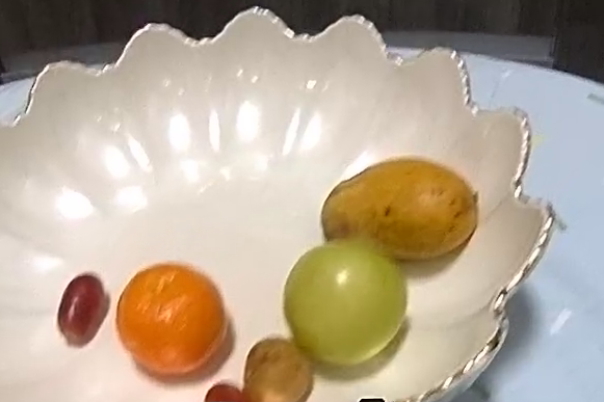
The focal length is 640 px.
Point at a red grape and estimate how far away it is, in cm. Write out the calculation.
Position in the image: (81, 306)
Edges: (71, 345), (94, 276)
Apparent size = √((94 - 71)² + (345 - 276)²) = 73 px
Real size ≈ 3.3 cm
Distance = focal length × real size / apparent size = 640 × 3.3 / 73 = 28.9 cm
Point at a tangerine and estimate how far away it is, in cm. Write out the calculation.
Position in the image: (173, 317)
Edges: (152, 266), (191, 375)
Apparent size = √((191 - 152)² + (375 - 266)²) = 116 px
Real size ≈ 4.6 cm
Distance = focal length × real size / apparent size = 640 × 4.6 / 116 = 25.4 cm
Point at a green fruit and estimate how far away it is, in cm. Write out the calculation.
Position in the image: (344, 301)
Edges: (299, 349), (389, 258)
Apparent size = √((389 - 299)² + (349 - 258)²) = 128 px
Real size ≈ 4.8 cm
Distance = focal length × real size / apparent size = 640 × 4.8 / 128 = 24.0 cm
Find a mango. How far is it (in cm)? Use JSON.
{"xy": [398, 208], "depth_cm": 26.3}
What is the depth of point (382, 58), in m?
0.331
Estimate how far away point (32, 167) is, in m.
0.329
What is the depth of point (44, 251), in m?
0.317
